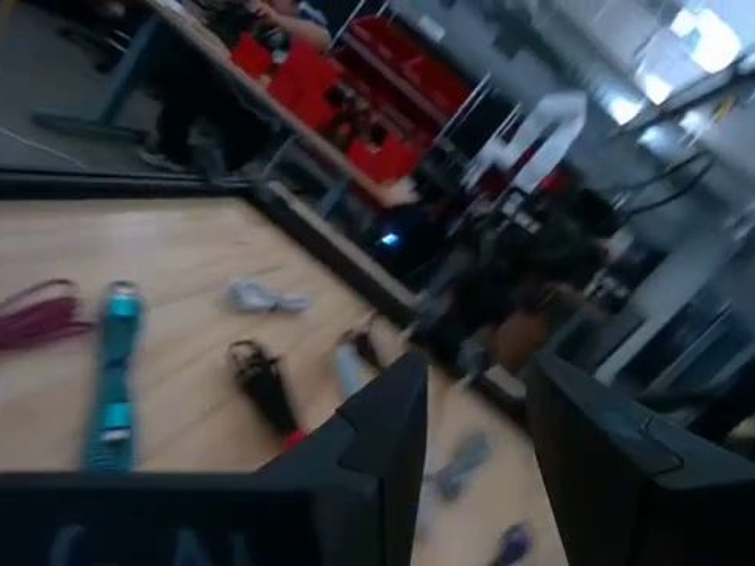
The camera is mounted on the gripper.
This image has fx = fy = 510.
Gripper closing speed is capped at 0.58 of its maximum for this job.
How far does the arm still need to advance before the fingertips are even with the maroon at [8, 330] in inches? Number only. 6.2
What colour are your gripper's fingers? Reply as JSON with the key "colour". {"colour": "black"}
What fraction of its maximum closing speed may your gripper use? My gripper may close at up to 0.58 of its maximum speed.
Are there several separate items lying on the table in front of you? Yes, there are several.
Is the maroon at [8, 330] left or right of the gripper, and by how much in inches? left: 9.8
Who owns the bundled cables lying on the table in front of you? I can't tell from the photo who owns the cables.
